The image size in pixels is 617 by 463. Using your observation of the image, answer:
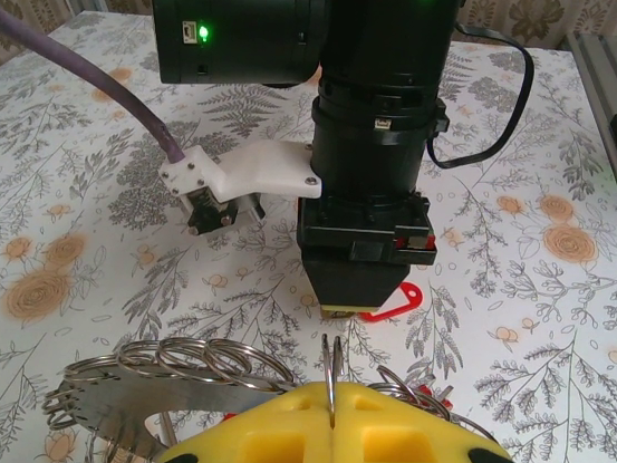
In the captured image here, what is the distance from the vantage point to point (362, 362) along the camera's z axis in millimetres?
270

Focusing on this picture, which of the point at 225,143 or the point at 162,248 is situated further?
the point at 225,143

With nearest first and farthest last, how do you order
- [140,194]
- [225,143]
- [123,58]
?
[140,194] < [225,143] < [123,58]

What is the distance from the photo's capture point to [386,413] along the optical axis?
0.074m

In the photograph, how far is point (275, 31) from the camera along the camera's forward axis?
0.155 m

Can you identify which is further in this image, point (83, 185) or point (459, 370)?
point (83, 185)

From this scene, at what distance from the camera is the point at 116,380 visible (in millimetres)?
120

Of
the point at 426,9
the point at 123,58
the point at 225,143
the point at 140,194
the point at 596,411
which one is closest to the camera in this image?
the point at 426,9

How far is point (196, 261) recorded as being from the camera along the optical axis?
332mm

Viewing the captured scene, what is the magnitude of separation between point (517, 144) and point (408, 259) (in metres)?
0.277

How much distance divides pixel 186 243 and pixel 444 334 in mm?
204

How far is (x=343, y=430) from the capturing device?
0.069 meters

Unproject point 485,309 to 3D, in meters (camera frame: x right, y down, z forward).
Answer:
(0.122, 0.054, 0.292)

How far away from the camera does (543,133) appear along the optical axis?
42.9 cm

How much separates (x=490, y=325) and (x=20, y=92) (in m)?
0.560

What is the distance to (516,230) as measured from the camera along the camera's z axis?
0.341 meters

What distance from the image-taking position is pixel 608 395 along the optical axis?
24.8 centimetres

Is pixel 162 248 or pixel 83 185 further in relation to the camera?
pixel 83 185

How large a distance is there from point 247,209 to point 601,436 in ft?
0.767

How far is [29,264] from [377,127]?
0.292 metres

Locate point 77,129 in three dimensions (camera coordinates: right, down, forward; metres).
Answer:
(-0.239, -0.105, 0.459)

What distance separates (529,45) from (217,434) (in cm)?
69.3

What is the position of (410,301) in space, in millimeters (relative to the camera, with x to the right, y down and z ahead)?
(70, 49, 298)
